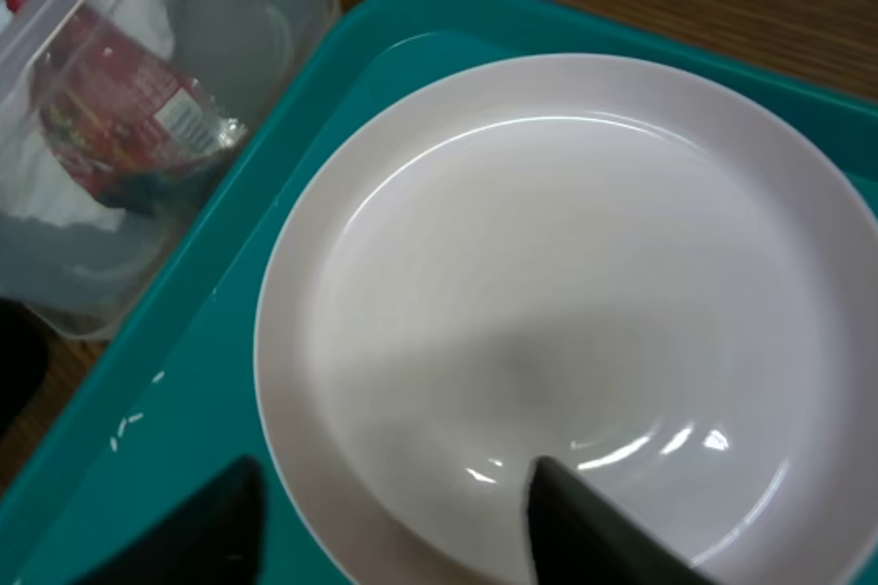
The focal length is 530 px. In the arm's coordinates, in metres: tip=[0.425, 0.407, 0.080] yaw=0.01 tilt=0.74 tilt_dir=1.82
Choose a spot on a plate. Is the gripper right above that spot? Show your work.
Plate: pixel (584, 278)
Going straight down, the gripper lands at: (447, 466)
Error right in the picture ≈ 0.047 m
Error up in the picture ≈ 0.060 m
Picture right, in the arm's axes = (cos(yaw), sin(yaw)) = (cos(0.01), sin(0.01)) = (1.000, 0.010)
Picture up, in the arm's axes = (-sin(yaw), cos(yaw)) = (-0.010, 1.000)
Move = error right × picture right + error up × picture up = 0.047 × (1.000, 0.010) + 0.060 × (-0.010, 1.000) = (0.046, 0.060) m
Goal = tip + move = (0.425, 0.407) + (0.046, 0.060) = (0.471, 0.467) m
Length of the move = √(0.046² + 0.060²) = 0.076 m
Lined up (within 0.02 m)? 0.076 ≥ 0.02, so no
